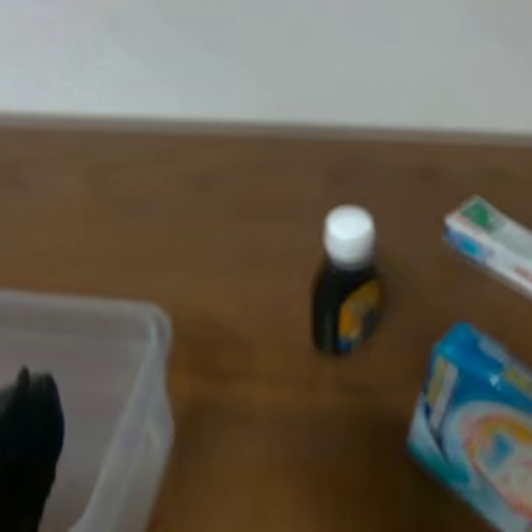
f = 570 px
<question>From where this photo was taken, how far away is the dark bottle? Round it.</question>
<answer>It's about 36 centimeters away.</answer>
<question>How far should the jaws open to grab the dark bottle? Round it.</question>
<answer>roughly 4 centimeters</answer>
